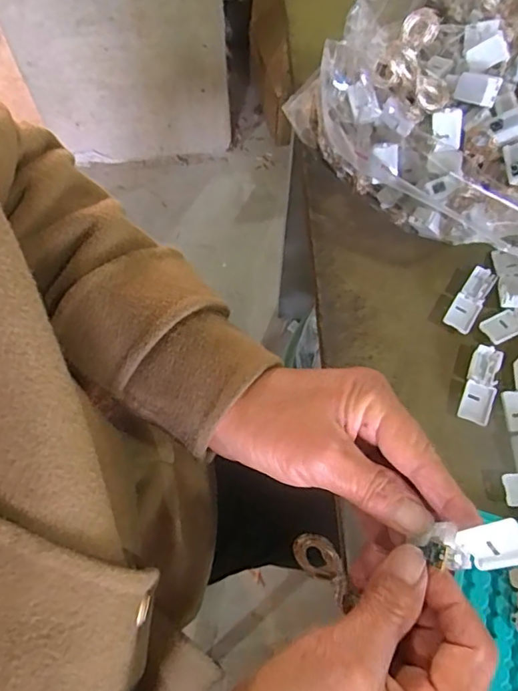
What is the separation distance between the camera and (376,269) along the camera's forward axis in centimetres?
39.7

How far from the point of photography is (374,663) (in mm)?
199

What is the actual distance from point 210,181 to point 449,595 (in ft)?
3.998

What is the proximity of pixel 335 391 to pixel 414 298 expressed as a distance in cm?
17.2

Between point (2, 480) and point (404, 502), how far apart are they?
0.168 meters

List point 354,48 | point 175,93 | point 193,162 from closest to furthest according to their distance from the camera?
1. point 354,48
2. point 175,93
3. point 193,162

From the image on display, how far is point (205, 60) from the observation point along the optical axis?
3.586 feet

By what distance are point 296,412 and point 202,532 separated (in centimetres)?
23.0

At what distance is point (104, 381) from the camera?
27.0 centimetres

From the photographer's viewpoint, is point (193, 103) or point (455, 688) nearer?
point (455, 688)

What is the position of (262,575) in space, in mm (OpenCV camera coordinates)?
(7, 408, 924)

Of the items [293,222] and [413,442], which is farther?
[293,222]

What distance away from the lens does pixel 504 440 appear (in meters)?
0.342

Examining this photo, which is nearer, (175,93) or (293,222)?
(293,222)

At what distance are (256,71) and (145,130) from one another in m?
0.328

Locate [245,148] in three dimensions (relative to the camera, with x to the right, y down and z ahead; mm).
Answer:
(-35, -507, 1339)

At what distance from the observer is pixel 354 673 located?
0.642 feet

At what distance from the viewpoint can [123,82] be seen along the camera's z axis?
1.119 m

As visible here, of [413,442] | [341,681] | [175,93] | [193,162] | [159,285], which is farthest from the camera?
[193,162]

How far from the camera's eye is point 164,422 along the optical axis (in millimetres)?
268

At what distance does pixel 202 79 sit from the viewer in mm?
1131

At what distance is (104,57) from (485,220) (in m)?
1.000

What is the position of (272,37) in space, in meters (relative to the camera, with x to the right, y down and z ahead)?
(0.030, -0.704, 1.190)
